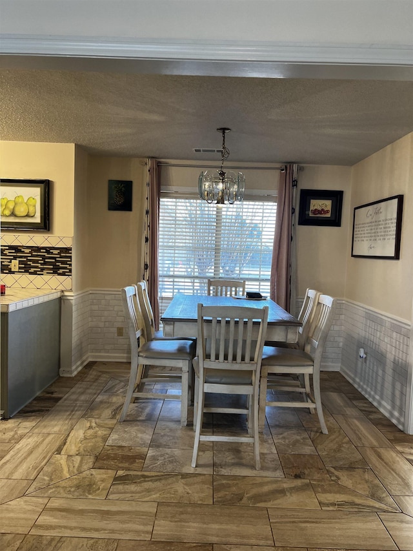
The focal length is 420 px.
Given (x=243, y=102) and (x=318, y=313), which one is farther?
(x=318, y=313)

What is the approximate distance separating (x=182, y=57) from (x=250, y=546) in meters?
2.01

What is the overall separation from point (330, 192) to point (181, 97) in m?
2.47

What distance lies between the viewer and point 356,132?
11.0 feet

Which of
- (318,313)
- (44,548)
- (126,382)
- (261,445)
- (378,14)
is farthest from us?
(126,382)

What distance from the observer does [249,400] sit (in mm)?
2967

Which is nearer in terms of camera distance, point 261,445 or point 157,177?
point 261,445

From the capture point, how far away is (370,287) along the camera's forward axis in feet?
13.1

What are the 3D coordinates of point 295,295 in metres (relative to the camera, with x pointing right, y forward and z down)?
(0.98, 4.63, 0.22)

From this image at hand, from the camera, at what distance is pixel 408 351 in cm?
313

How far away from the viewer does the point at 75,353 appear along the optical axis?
4262mm

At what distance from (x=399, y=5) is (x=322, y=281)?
11.4ft

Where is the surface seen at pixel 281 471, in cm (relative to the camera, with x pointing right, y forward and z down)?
(44, 247, 116)

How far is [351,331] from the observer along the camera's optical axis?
441 centimetres

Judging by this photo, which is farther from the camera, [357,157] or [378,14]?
[357,157]

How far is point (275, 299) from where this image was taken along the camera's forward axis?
15.0 ft

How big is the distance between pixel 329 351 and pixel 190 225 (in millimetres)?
2109

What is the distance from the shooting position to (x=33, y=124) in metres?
3.45

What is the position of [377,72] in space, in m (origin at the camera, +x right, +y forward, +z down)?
(0.62, 1.53, -0.74)

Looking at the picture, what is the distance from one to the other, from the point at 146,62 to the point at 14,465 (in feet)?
7.50

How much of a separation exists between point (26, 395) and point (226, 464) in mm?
1783

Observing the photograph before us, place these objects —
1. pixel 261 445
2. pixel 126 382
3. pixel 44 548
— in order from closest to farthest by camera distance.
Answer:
pixel 44 548, pixel 261 445, pixel 126 382

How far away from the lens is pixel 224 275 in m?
4.79
